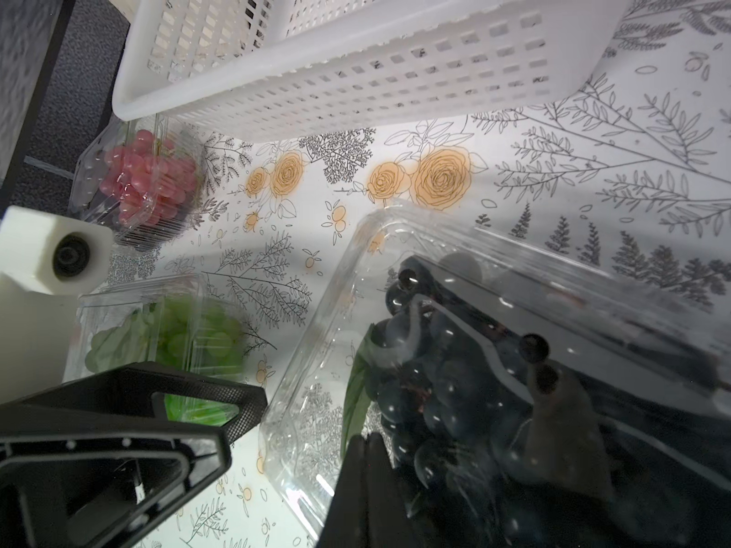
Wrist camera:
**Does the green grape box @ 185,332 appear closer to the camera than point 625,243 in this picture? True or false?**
false

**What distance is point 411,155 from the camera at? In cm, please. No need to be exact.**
Looks like 21 cm.

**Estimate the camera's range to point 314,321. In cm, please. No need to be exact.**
Roughly 23 cm.

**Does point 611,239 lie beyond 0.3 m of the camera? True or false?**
false

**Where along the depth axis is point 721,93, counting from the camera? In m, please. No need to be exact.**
Its depth is about 0.14 m.

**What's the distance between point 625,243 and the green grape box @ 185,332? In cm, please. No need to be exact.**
I'd say 28 cm.

